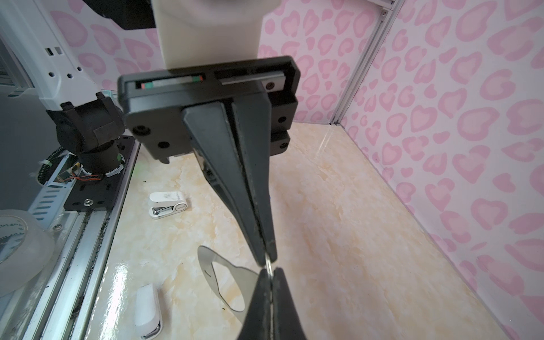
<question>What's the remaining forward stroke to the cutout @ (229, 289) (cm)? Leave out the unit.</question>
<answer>13.7</answer>
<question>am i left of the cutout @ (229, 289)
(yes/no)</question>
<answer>No</answer>
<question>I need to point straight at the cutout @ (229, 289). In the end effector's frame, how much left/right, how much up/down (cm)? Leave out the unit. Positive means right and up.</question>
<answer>(-6.5, -21.8)</answer>
